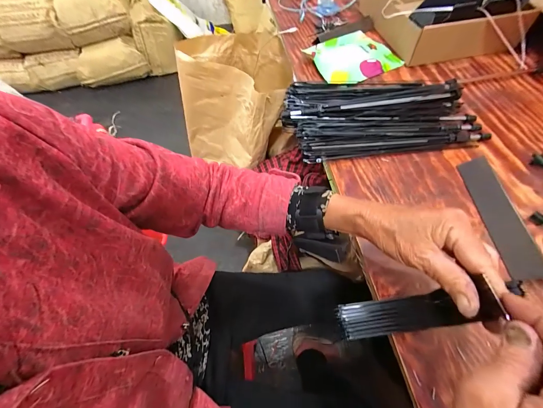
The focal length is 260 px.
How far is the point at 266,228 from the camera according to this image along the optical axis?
0.341 m

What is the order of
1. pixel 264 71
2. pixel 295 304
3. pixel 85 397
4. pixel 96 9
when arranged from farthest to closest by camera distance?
pixel 96 9 → pixel 264 71 → pixel 295 304 → pixel 85 397

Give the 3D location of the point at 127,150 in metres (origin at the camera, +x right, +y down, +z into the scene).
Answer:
(-0.144, -0.053, 0.257)

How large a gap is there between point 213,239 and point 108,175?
41.12 inches

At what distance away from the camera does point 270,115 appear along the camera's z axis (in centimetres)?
74.0

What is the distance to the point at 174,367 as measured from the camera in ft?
1.022

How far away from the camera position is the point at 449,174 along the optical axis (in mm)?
441

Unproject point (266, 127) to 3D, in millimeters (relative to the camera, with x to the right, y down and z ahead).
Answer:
(-16, -227, 758)

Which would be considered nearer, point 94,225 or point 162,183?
point 94,225

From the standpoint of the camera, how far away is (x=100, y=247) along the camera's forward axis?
0.224 m

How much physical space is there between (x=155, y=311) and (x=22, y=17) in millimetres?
2754

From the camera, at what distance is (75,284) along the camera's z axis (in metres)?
0.197

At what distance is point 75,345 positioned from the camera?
0.583 ft

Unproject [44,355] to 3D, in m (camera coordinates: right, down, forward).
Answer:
(-0.137, 0.091, 0.155)

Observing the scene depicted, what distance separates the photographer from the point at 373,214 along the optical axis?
0.269 metres

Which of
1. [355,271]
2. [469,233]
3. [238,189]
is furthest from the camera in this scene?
[355,271]

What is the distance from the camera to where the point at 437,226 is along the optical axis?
23.2 centimetres

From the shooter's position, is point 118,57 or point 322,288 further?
point 118,57

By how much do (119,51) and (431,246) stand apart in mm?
2628

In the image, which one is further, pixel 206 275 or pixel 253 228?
pixel 206 275

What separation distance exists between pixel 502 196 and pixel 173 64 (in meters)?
2.406

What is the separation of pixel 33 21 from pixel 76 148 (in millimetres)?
2671

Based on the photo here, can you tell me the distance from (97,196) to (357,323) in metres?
0.314
